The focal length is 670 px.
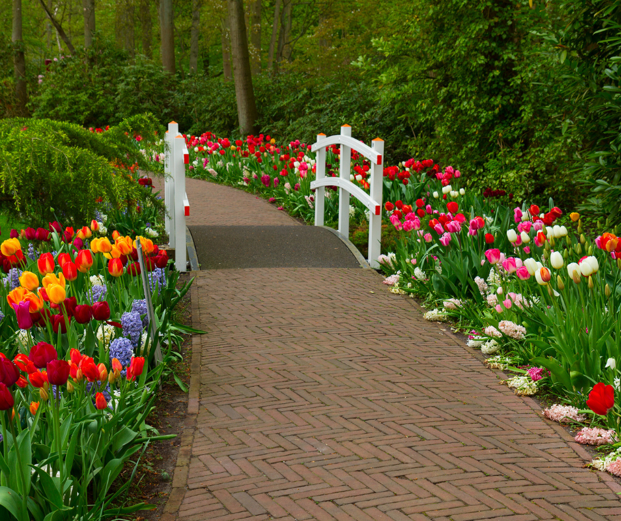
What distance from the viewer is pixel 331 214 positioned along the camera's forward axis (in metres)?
9.84

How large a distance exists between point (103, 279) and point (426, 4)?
750 centimetres

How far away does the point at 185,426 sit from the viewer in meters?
3.89

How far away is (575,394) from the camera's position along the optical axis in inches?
160

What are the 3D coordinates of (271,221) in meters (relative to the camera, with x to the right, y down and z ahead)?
(-0.58, -0.58, 10.17)

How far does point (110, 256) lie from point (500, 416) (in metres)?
2.63

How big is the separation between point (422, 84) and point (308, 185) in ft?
8.12

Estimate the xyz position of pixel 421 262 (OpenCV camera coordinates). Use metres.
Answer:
(1.07, 0.02, 6.50)

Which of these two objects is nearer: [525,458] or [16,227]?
[525,458]

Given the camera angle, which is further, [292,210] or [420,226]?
[292,210]

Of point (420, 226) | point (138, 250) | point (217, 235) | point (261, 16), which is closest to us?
point (138, 250)

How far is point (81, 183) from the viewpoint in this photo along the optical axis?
5.97m

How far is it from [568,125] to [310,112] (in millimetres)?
10476

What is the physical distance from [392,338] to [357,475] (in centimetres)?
209

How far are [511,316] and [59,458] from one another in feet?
11.4

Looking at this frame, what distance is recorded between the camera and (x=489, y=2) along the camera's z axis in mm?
9633

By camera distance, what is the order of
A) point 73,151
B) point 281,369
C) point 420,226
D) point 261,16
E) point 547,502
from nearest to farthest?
point 547,502 → point 281,369 → point 73,151 → point 420,226 → point 261,16

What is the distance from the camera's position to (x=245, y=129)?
56.7 feet

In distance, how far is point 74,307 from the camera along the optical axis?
3.38 m

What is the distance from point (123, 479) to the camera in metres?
3.28

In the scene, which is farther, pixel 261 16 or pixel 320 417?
pixel 261 16

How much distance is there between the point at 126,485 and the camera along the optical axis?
303 centimetres

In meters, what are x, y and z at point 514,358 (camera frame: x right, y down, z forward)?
(1.44, 0.69, 4.74)
